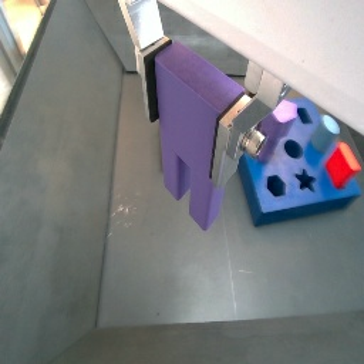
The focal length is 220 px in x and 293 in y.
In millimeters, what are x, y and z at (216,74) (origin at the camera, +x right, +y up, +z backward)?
(21, 44, -121)

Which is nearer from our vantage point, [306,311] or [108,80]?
[306,311]

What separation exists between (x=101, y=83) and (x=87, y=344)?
45.2cm

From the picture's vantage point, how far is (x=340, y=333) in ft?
1.200

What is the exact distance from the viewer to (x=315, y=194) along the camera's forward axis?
0.461 metres

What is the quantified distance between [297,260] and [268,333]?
145 mm

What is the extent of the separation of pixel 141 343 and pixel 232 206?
277mm

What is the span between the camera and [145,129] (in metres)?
0.580

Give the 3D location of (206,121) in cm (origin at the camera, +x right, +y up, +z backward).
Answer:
(1.5, 2.4, -11.9)

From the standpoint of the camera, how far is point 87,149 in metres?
0.477

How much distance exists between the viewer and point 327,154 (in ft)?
1.666

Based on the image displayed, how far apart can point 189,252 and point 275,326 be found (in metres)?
0.179

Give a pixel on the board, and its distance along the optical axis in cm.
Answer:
[292, 192], 46.0 cm

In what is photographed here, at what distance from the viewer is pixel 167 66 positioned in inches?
4.93

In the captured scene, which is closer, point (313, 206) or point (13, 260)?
point (13, 260)

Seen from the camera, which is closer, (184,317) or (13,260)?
(13,260)

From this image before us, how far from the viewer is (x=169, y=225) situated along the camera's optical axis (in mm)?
473

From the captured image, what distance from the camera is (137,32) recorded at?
122 mm
